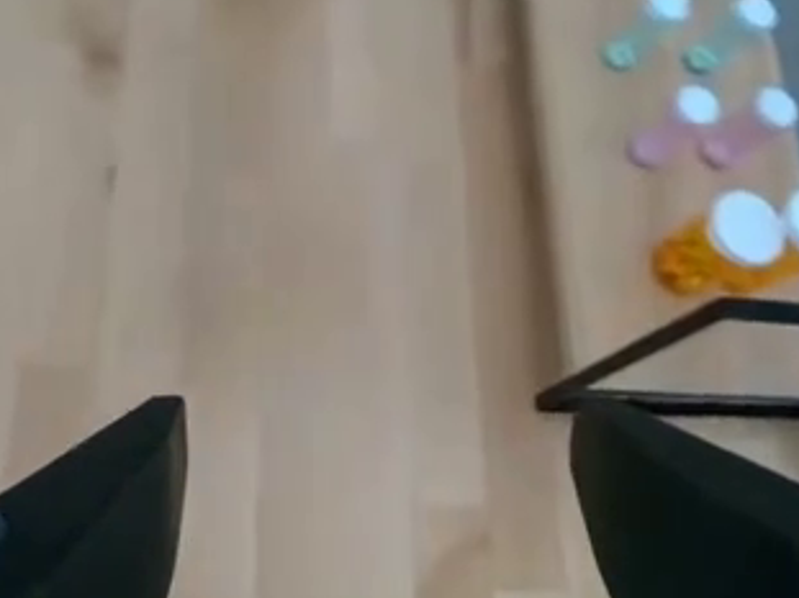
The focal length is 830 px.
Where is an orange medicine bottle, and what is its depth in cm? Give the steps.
Location: (718, 255)
Edge pixels: (674, 292), (776, 214)
Size in pixels = sqrt((776 - 674)**2 + (292 - 214)**2) = 128 px
Actual size ~ 7.5 cm
Distance = focal length * actual size / size in pixels = 830 * 7.5 / 128 = 48.6 cm
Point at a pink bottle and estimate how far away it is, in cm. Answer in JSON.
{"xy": [769, 116], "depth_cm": 51.1}
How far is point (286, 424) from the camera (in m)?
0.50
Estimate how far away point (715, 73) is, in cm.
59.4
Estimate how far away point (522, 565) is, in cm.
49.6
